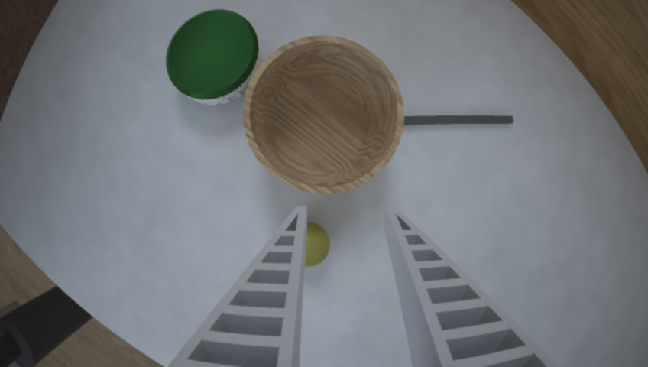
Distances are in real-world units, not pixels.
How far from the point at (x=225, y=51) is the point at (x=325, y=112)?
103 mm.
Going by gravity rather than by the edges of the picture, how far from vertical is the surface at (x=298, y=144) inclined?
90°.
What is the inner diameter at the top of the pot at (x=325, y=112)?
107 mm.
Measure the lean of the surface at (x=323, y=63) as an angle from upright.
16°.
